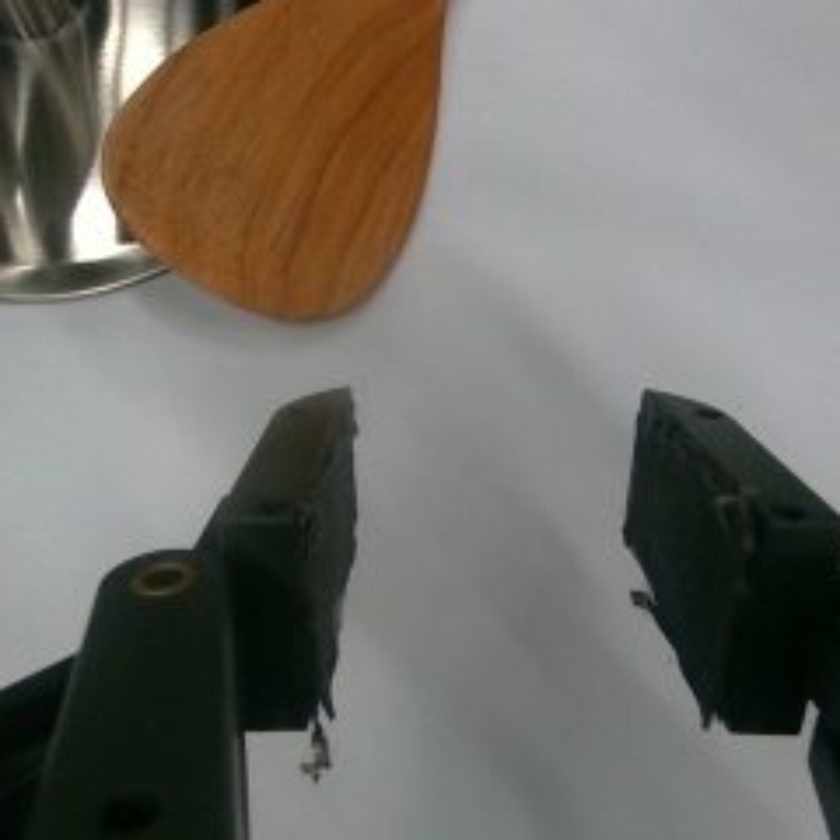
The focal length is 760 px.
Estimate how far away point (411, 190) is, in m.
0.21
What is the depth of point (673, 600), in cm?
8.9
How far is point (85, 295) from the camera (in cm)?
19.3
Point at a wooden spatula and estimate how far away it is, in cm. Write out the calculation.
Pixel: (274, 131)
Opposite edges: (106, 159), (428, 159)
Size in the image = 428 - 106 = 322 px
Real size ~ 8.3 cm
Distance from the camera = focal length * real size / size in the image = 760 * 8.3 / 322 = 19.6 cm
